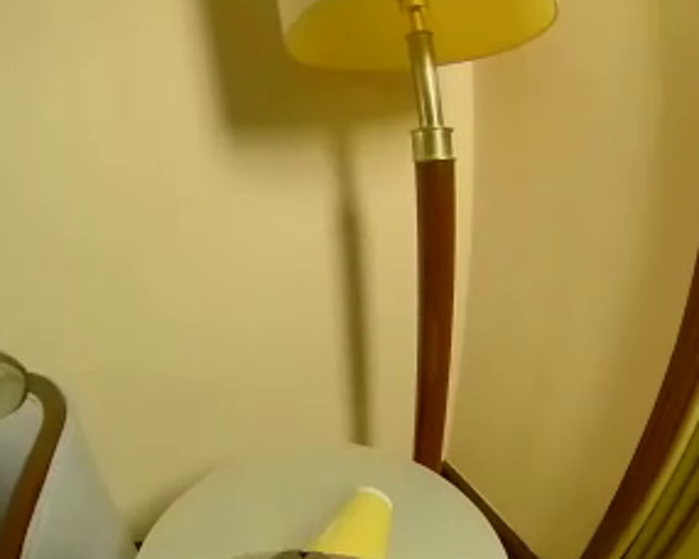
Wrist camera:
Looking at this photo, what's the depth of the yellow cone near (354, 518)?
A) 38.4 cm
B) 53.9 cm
A) 38.4 cm
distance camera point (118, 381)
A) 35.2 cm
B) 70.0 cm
B) 70.0 cm
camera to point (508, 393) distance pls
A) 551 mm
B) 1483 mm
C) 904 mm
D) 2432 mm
C) 904 mm
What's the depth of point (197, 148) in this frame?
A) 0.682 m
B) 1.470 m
A) 0.682 m
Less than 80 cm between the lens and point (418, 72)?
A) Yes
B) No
A) Yes
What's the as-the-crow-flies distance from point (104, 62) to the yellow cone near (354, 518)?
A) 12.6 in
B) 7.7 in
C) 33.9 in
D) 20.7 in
C) 33.9 in
